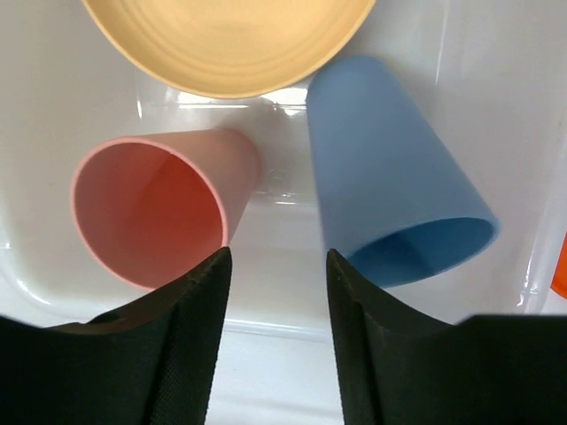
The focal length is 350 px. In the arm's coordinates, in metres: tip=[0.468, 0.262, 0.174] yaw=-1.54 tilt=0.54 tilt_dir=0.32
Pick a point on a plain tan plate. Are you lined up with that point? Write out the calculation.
Plain tan plate: at (227, 49)
Spot straight below the gripper: (315, 171)
Error right in the image: about -0.057 m
Error up in the image: about 0.091 m
Image right, in the arm's axes = (cos(yaw), sin(yaw)) = (cos(-1.54), sin(-1.54)) = (0.031, -1.000)
Image up, in the arm's axes = (-sin(yaw), cos(yaw)) = (1.000, 0.031)
Move = error right * image right + error up * image up = -0.057 * (0.031, -1.000) + 0.091 * (1.000, 0.031) = (0.089, 0.060) m
Goal = tip + move = (0.468, 0.262) + (0.089, 0.060) = (0.557, 0.322) m
Length of the move = sqrt(0.089^2 + 0.060^2) = 0.107 m
Lined up (within 0.02 m)? 0.107 >= 0.02, so no
